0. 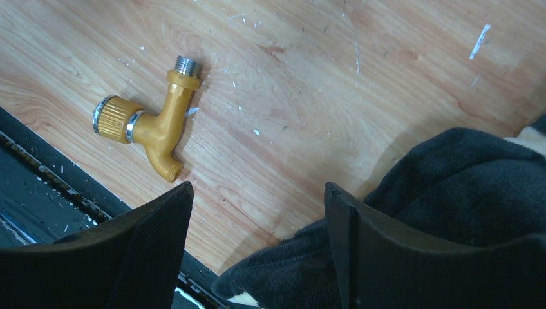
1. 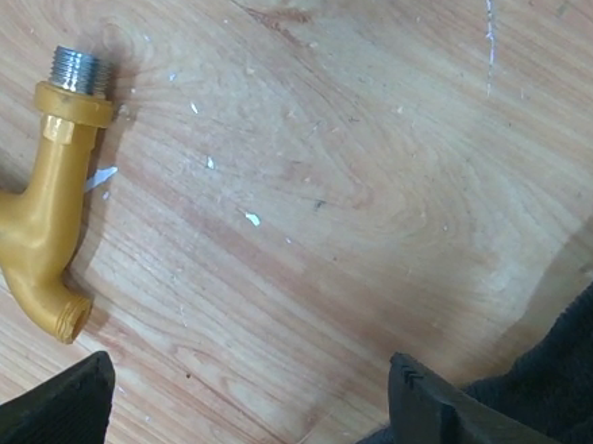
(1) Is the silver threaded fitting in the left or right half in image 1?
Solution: left
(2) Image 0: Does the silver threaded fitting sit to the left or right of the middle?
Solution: left
